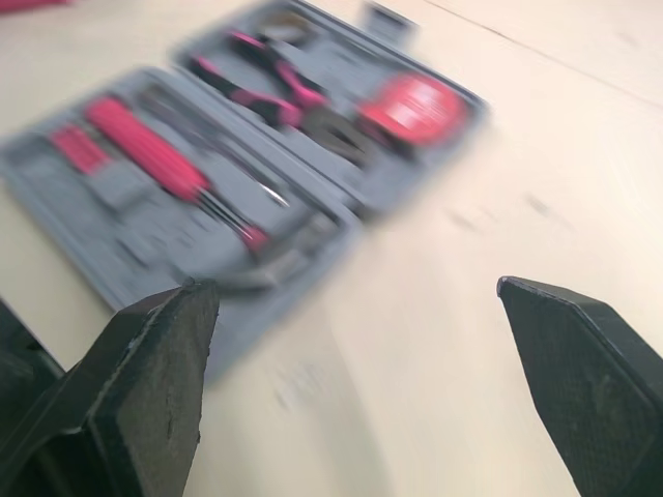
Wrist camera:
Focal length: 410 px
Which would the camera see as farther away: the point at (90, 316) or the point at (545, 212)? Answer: point at (545, 212)
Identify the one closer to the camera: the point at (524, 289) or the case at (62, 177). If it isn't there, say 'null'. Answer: point at (524, 289)
